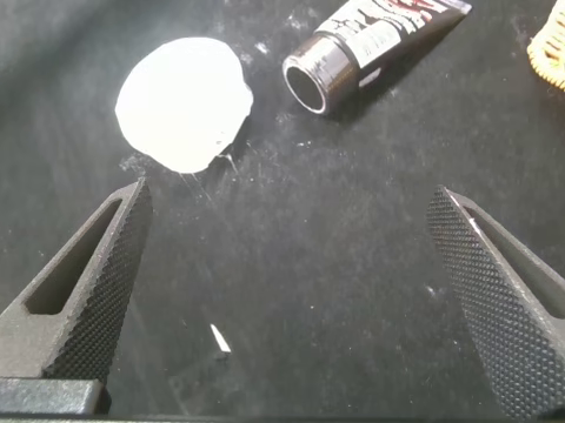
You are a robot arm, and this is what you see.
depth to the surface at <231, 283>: 263 millimetres.
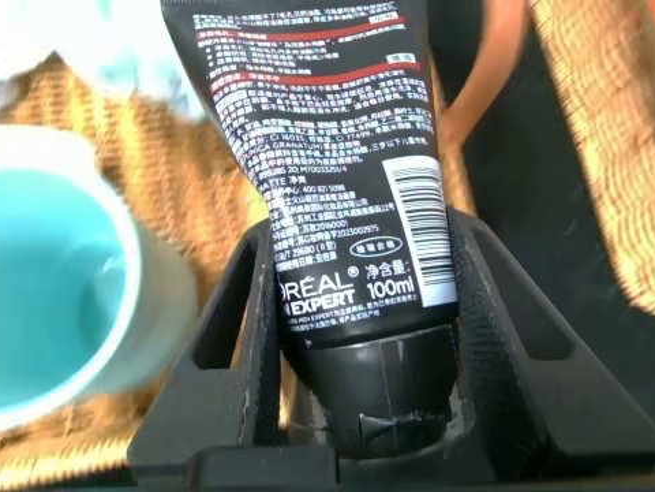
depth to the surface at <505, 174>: 261 millimetres.
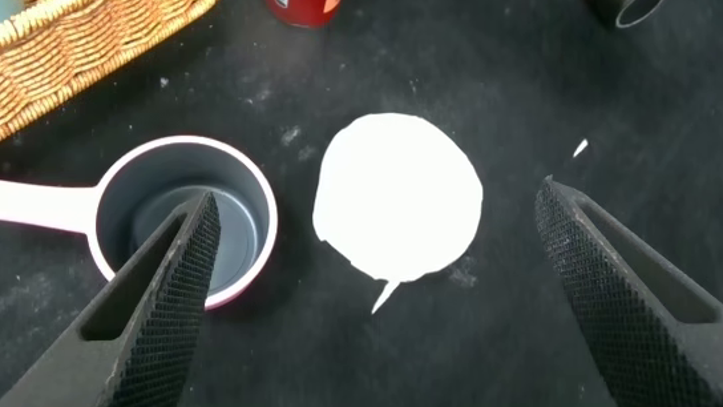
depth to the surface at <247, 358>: 236 millimetres.
